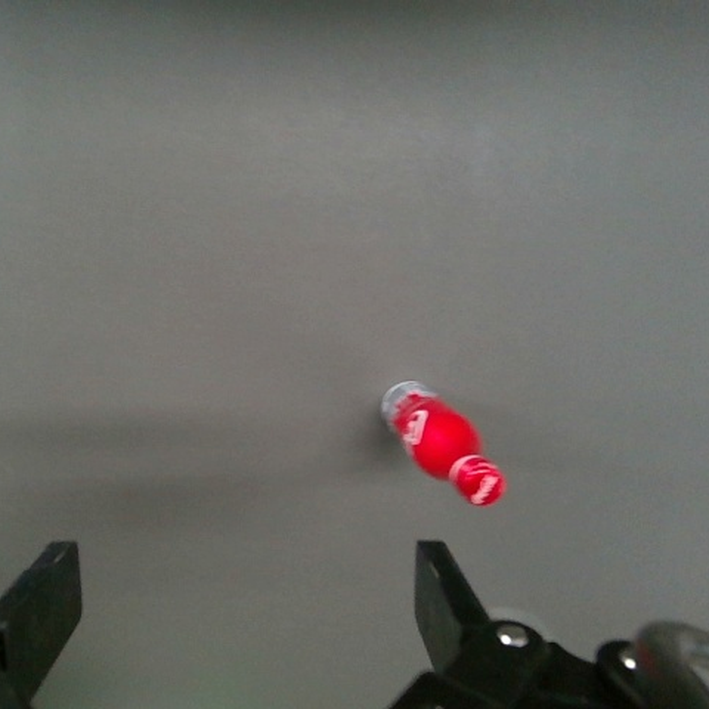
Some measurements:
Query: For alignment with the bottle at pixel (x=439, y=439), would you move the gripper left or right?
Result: Right
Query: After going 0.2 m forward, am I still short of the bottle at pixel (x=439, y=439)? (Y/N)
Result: Y
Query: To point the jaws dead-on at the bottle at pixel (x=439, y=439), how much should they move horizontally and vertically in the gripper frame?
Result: Right by 0.122 m; down by 0.037 m
